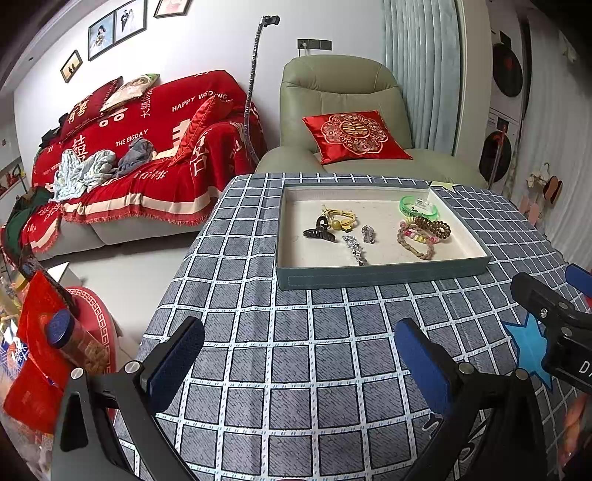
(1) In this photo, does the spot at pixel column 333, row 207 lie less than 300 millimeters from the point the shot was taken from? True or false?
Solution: False.
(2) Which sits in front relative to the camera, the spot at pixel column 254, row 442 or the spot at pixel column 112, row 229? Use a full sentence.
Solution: Looking at the spot at pixel column 254, row 442 and the spot at pixel column 112, row 229, the camera sits closer to the spot at pixel column 254, row 442.
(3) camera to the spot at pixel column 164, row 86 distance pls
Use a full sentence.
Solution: The camera is separated from the spot at pixel column 164, row 86 by 1062 millimeters.
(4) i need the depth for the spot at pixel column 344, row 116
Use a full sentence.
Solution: Seen from the camera, the spot at pixel column 344, row 116 lies at a depth of 966 millimeters.
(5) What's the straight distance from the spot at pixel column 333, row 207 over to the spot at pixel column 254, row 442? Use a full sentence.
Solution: Measured in 3D, the distance from the spot at pixel column 333, row 207 to the spot at pixel column 254, row 442 is 356 millimeters.
